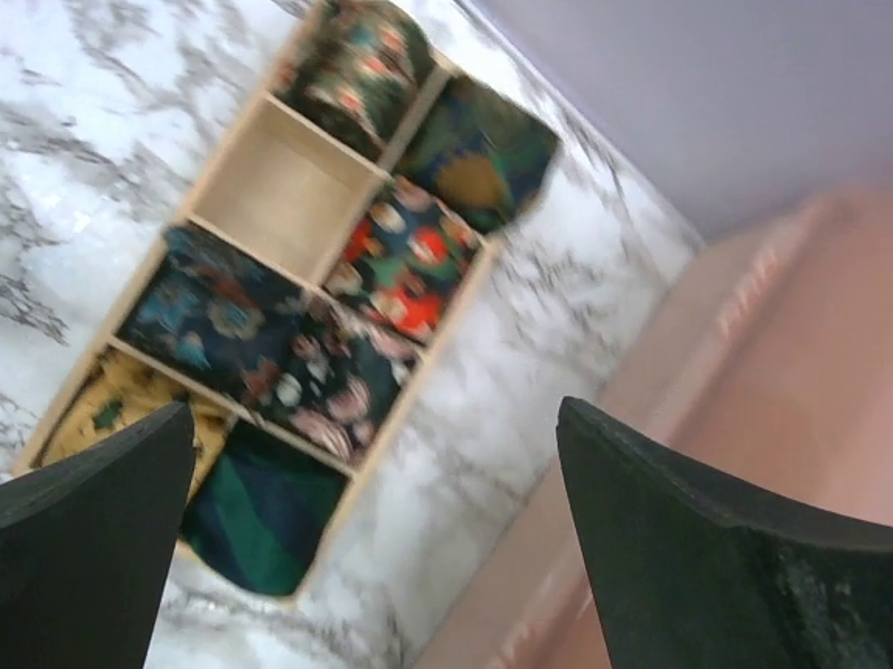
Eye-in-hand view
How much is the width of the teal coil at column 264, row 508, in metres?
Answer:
approximately 0.06 m
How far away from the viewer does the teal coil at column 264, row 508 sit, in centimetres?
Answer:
approximately 30 cm
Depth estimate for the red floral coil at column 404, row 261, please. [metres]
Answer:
approximately 0.31 m
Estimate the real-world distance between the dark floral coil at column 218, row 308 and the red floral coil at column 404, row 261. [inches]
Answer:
approximately 4 in
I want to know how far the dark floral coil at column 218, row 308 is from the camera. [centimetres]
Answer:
approximately 29 cm
